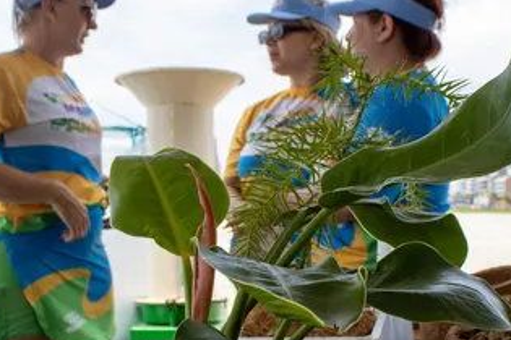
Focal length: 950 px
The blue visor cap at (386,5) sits 2.07 meters from the camera.
